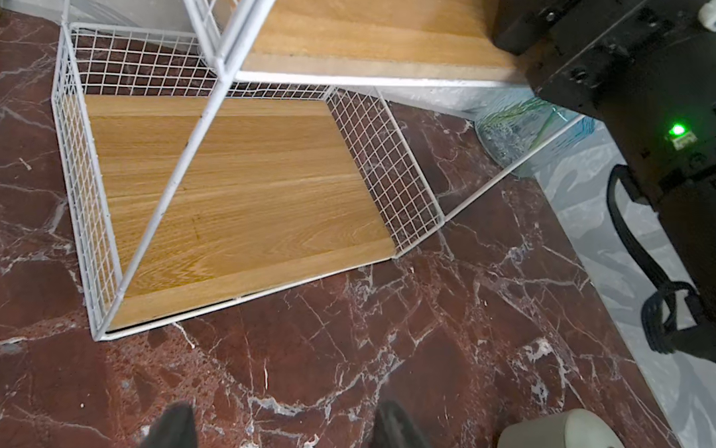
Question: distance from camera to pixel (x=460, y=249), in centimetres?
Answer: About 57.2 centimetres

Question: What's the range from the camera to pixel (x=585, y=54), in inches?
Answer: About 7.9 inches

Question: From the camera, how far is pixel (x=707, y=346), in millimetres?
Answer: About 198 millimetres

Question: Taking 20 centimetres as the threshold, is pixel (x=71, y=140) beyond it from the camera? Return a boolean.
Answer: True

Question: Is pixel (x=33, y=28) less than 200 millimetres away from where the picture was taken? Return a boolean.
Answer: False

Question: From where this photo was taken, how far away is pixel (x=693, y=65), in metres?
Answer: About 0.194 metres

